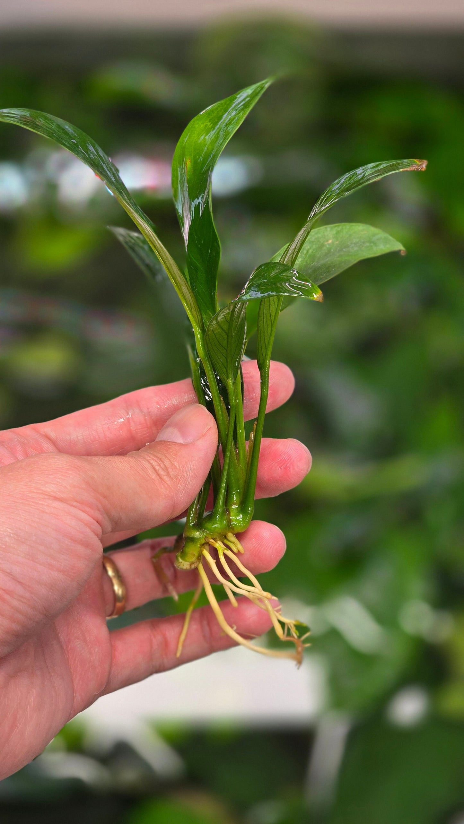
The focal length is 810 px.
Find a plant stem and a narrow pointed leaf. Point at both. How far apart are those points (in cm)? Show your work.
Plant stem: pixel (259, 426), depth ≈ 25.8 cm
Narrow pointed leaf: pixel (198, 187), depth ≈ 23.8 cm
Difference in the image plane ≈ 7.3 cm
Depth difference = 25.8 - 23.8 = 2.0 cm
Distance = √(difference in the image plane² + depth difference²) = √(7.3² + 2.0²) = 7.6 cm
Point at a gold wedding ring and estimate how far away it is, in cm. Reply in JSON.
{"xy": [115, 586], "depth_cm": 29.0}
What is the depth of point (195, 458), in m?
0.25
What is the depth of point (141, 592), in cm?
29.9
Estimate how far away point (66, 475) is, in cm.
22.9
